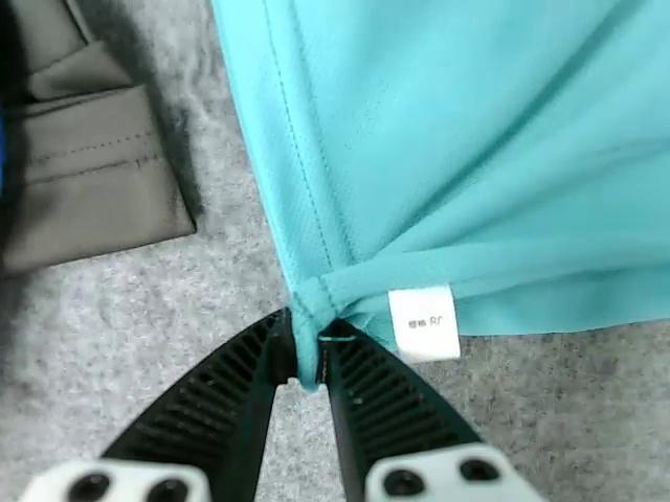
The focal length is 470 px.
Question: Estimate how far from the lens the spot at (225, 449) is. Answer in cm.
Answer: 8.2 cm.

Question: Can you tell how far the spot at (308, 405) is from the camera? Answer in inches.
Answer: 6.4 in.

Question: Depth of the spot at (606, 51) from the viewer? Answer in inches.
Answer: 4.7 in.

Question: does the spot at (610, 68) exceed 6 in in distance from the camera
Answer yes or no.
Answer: No.

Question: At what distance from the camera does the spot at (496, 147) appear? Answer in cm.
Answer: 12.7 cm.

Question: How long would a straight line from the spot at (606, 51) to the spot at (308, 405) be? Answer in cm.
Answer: 13.6 cm.

